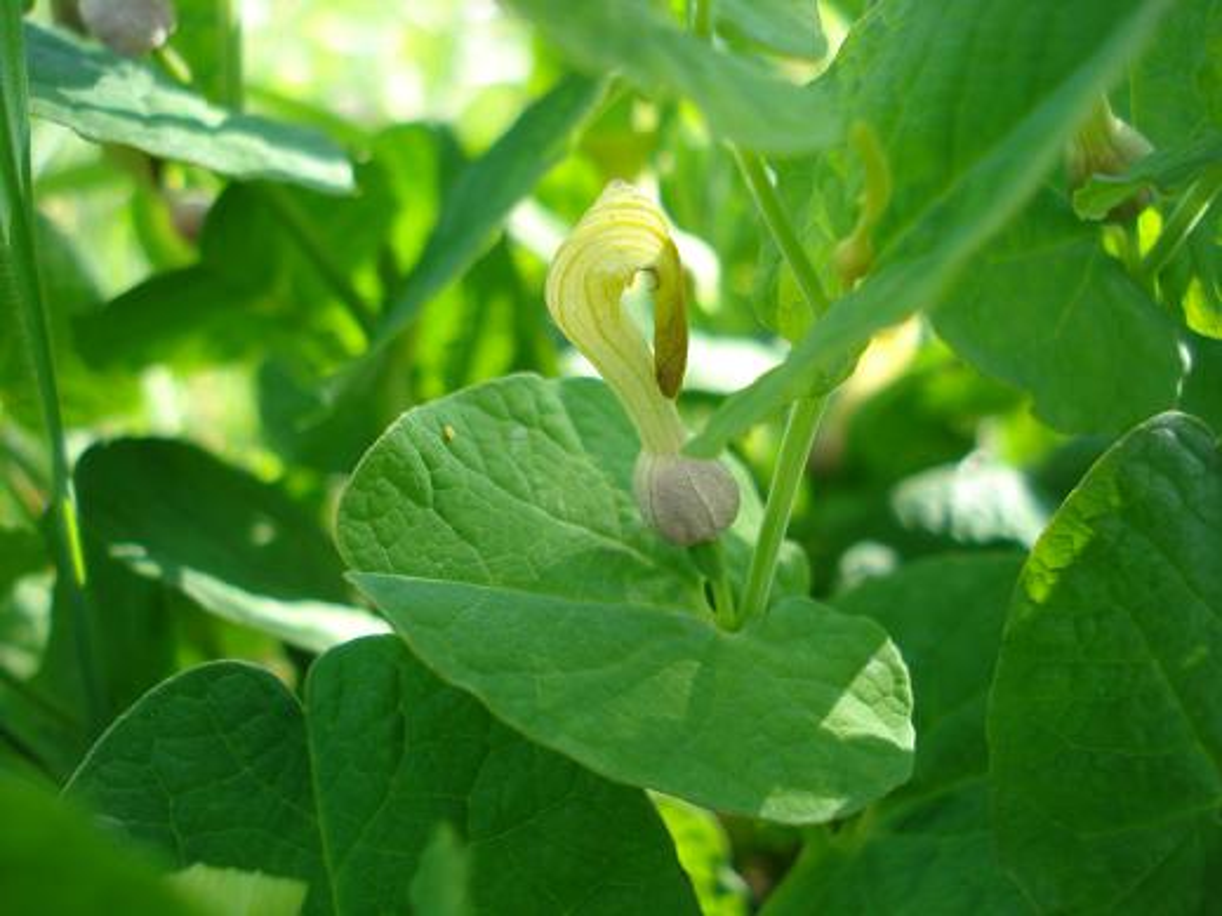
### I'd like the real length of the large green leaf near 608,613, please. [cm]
6.0

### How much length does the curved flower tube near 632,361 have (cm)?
3.6

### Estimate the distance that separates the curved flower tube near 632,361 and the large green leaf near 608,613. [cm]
2.6

